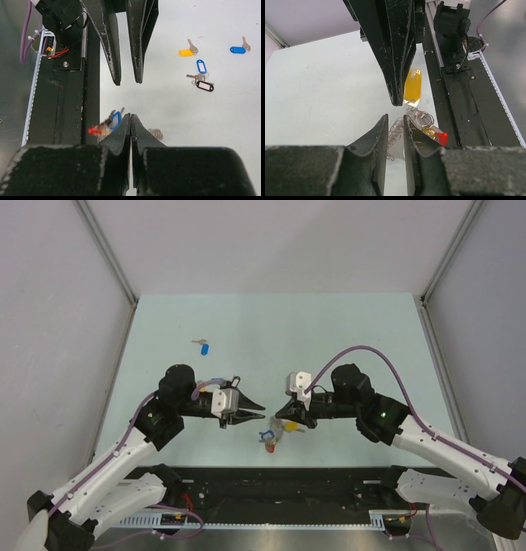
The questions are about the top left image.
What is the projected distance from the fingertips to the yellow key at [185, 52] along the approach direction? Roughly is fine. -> Approx. 32 cm.
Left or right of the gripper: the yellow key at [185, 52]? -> That's right.
